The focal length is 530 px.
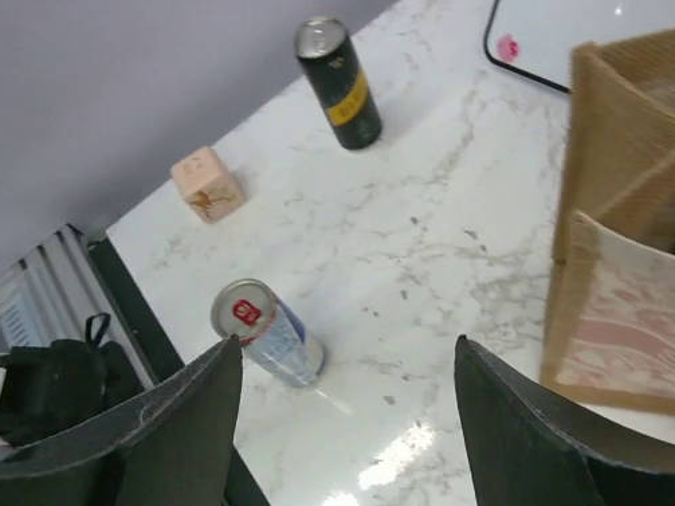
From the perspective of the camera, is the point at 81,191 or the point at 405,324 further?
the point at 81,191

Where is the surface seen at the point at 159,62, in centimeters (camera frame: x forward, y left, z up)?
(65.5, 21.7, 23.1)

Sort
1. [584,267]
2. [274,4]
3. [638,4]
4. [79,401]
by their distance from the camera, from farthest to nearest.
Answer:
[274,4]
[638,4]
[79,401]
[584,267]

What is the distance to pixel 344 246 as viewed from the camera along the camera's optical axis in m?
0.563

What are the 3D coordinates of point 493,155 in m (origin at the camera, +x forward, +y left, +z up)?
(0.563, -0.167, 0.105)

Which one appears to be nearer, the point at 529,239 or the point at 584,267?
the point at 584,267

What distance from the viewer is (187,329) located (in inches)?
22.47

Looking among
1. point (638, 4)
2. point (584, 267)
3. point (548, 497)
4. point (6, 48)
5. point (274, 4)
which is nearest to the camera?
point (548, 497)

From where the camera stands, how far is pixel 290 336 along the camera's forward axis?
42.1 cm

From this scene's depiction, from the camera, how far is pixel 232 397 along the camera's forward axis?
13.7 centimetres

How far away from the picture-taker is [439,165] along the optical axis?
1.892ft

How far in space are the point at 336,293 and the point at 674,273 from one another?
35.6 centimetres

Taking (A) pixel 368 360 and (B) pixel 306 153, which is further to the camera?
(B) pixel 306 153

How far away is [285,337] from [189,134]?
431mm

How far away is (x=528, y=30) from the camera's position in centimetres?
56.6

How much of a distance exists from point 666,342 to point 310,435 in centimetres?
30.3

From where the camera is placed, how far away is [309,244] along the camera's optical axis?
0.577 meters

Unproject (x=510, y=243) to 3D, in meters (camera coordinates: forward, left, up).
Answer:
(0.505, -0.168, 0.009)

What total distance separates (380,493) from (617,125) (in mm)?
331

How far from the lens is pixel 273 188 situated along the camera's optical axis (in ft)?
2.082

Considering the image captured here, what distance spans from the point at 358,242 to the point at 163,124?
33.4 cm

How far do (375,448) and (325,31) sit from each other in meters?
0.389

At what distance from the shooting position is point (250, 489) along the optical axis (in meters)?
0.466
